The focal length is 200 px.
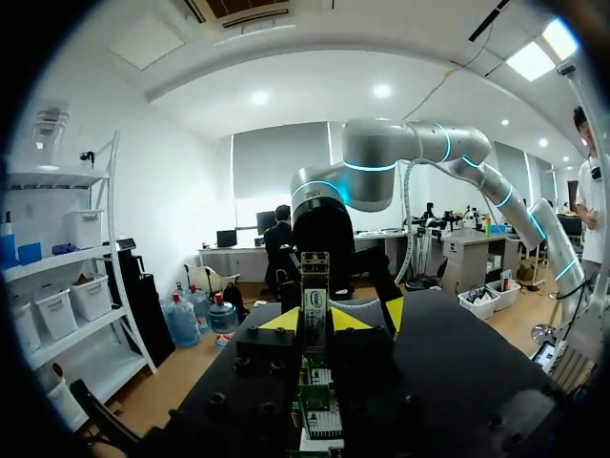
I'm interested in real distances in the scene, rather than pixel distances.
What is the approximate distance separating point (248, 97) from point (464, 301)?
3198 millimetres

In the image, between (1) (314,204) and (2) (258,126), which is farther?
(2) (258,126)

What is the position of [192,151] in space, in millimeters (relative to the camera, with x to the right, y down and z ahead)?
(-1762, -1181, 2322)

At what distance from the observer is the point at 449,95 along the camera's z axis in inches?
66.54

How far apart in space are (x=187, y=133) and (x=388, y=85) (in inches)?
106.75

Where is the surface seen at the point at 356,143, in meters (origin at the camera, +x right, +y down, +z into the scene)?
(0.069, -0.146, 0.298)

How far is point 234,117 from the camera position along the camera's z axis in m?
2.357

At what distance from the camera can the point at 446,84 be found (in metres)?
1.466

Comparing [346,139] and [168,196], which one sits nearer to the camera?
[346,139]

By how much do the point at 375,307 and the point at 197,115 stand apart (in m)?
2.897

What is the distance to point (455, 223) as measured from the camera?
71.32 inches

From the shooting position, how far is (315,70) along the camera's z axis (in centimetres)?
154.0

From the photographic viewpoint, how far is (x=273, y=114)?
2462mm

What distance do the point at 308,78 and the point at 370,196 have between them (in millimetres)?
2094

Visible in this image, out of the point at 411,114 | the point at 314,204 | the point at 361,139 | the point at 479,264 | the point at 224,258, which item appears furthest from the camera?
the point at 224,258

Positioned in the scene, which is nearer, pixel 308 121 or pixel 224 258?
pixel 308 121

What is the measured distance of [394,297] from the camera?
18.5 centimetres

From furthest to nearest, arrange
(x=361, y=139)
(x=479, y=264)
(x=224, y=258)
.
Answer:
(x=224, y=258) > (x=479, y=264) > (x=361, y=139)

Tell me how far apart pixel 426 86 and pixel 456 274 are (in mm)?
2166

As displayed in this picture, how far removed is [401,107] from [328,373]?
10.266 ft

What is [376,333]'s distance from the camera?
8.1 centimetres

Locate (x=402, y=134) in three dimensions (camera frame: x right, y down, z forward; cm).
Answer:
(15.6, -17.6, 29.9)

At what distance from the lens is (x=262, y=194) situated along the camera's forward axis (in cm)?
302.8
